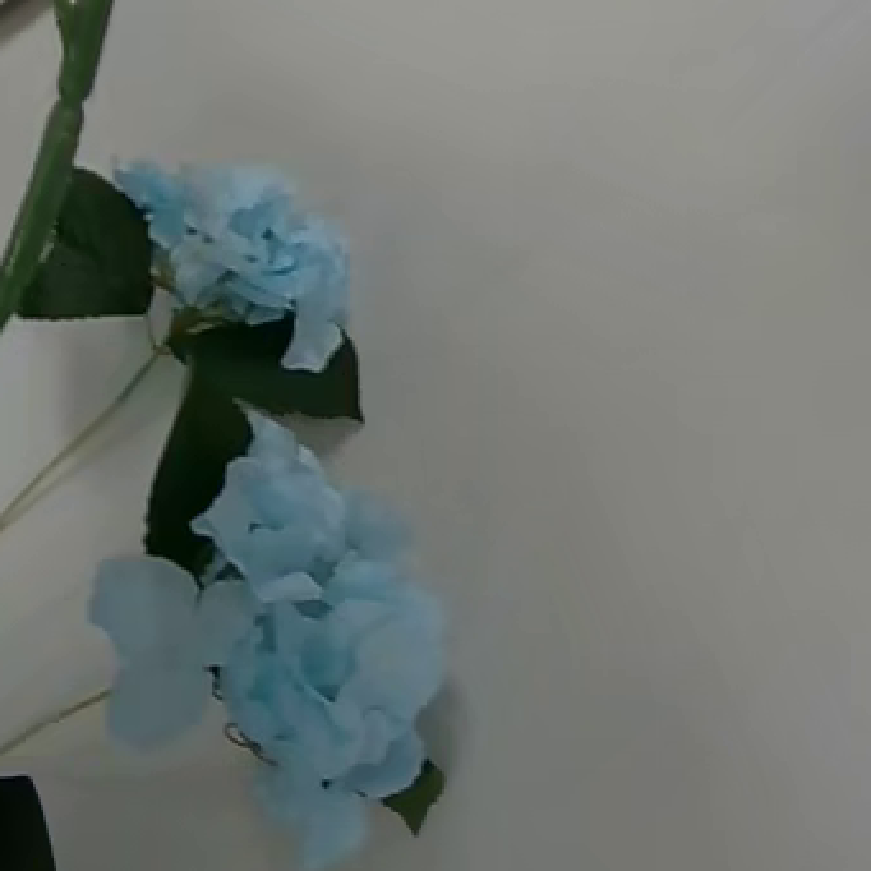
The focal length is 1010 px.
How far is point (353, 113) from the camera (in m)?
0.61
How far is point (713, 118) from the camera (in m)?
0.51
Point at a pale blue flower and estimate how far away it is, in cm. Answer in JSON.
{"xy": [164, 639], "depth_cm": 32.7}
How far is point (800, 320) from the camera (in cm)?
43.9
